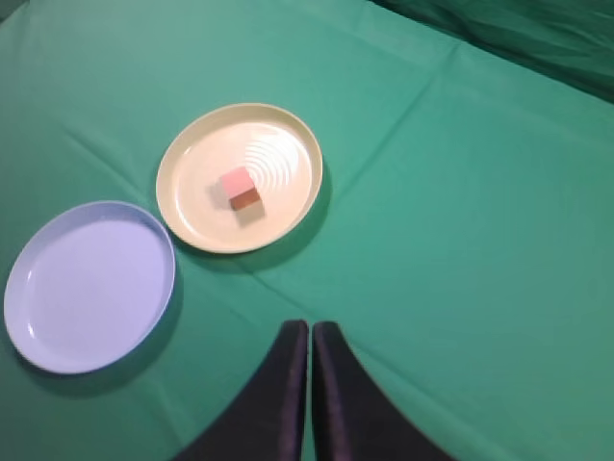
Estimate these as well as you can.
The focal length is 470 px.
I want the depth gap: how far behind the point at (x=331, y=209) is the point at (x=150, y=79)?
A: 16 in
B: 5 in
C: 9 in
B
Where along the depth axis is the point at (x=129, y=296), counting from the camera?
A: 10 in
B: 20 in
B
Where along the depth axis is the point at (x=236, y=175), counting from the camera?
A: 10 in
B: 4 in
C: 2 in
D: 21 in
D
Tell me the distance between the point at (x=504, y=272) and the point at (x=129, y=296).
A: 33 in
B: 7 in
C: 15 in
C
